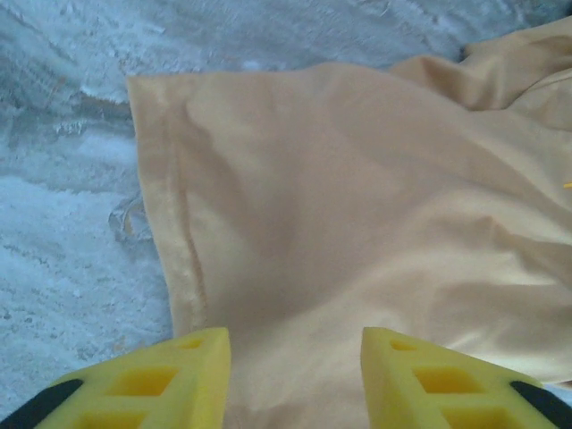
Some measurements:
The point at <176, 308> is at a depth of 159 mm.
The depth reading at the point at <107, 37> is 176 mm.
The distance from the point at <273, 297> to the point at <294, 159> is 63 mm.
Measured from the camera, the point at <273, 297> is 155 mm away.
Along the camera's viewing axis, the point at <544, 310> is 190 mm out.
